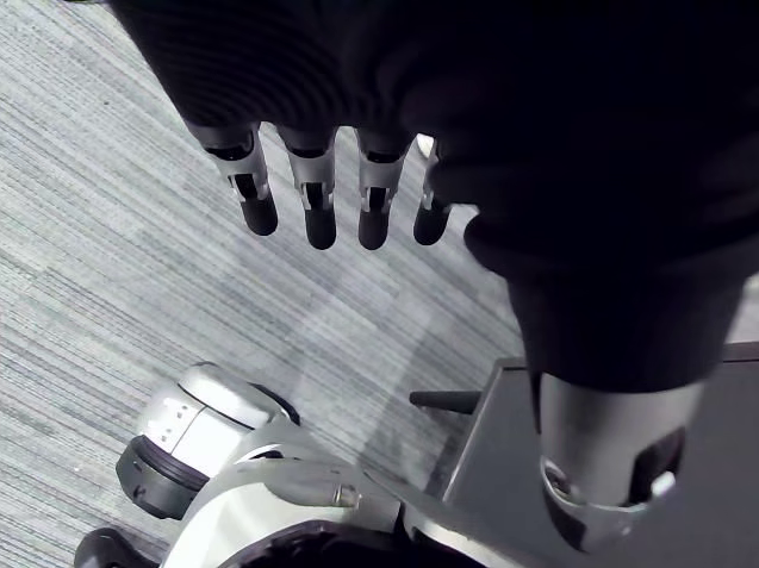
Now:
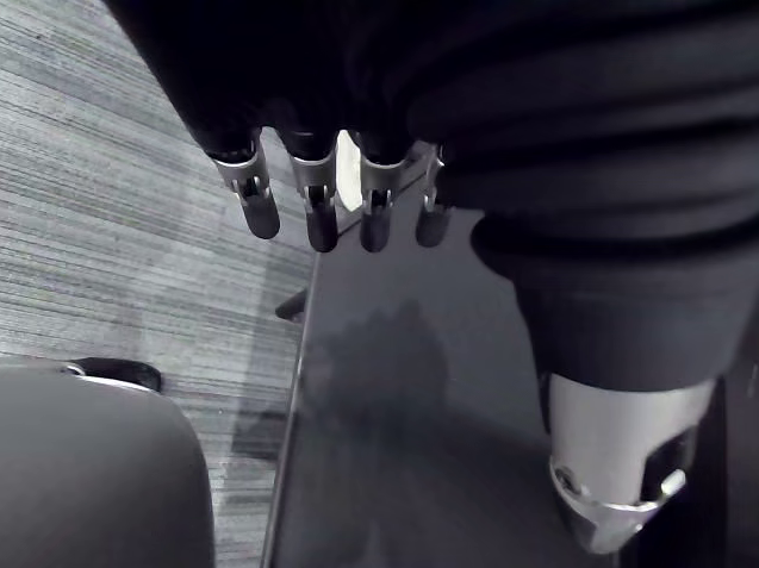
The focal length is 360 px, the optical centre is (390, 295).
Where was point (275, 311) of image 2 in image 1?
[410, 395]
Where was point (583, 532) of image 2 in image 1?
on the gripper
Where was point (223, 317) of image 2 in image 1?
[364, 385]
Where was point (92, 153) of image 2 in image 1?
hidden
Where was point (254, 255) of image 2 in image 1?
[405, 338]
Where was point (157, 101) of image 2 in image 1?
hidden
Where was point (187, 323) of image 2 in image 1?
[336, 381]
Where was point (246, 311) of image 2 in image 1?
[383, 386]
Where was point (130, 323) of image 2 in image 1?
[297, 367]
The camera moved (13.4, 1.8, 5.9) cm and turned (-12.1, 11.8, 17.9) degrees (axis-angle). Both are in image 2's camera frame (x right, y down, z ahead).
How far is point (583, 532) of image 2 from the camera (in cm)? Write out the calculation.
Same point in image 1: it moves with the camera, so can't triangulate
Estimated depth: about 8.3 cm
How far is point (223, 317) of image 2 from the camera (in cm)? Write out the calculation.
Same point in image 1: (364, 385)
Lens distortion: small
Corrected for the turn = (364, 385) rotated by (12.1, -11.8, -17.9) degrees = (308, 325)
Parallax in x = 308 - 223 = 85 px
Pixels from centre = 308 - 390 = -82 px
Depth = (focal length * move right - pixels from centre * move ahead) / parallax = (360 * 13.4 - (-82) * 5.9) / 85 = (4824 - (-483.8)) / 85 = 5307.8 / 85 = 62.4 cm
